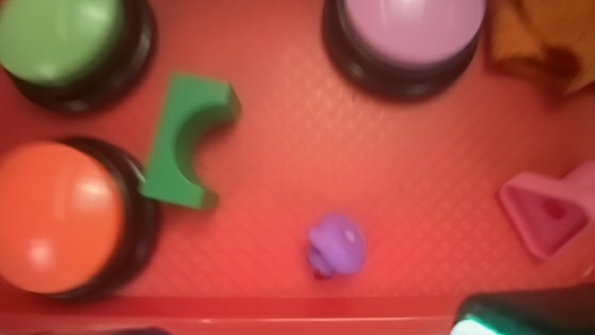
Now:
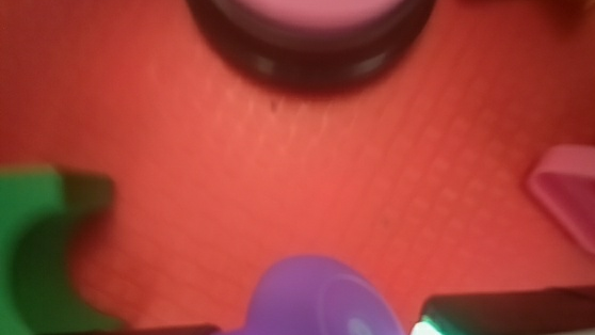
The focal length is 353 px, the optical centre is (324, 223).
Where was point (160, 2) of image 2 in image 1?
[305, 17]
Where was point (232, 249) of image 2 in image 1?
[301, 173]
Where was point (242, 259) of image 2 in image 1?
[304, 182]
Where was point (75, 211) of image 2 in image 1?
[223, 113]
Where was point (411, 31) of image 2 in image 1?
[448, 77]
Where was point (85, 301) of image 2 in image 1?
[197, 175]
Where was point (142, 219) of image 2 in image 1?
[252, 137]
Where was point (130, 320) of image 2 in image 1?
[220, 197]
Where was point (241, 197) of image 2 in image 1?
[316, 144]
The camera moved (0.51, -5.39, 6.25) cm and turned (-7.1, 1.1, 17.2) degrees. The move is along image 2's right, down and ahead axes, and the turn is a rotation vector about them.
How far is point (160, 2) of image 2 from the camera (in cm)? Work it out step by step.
Match in image 1: (305, 17)
Lens distortion: too large to triangulate
Depth ≈ 11.7 cm
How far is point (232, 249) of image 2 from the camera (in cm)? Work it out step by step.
Match in image 1: (301, 173)
Lens distortion: small
Without the rotation = (301, 173) rotated by (7.1, -1.1, -17.2) degrees = (273, 138)
Disparity in y = 138 − 249 = -111 px
Pixels from centre = 138 − 223 = -85 px
Depth = (focal length × move down − pixels from centre × move ahead) / disparity = (353 × (-5.39) − (-85) × 6.25) / (-111) = (-1902.67 − (-531.25)) / (-111) = -1371.42 / (-111) = 12.4 cm
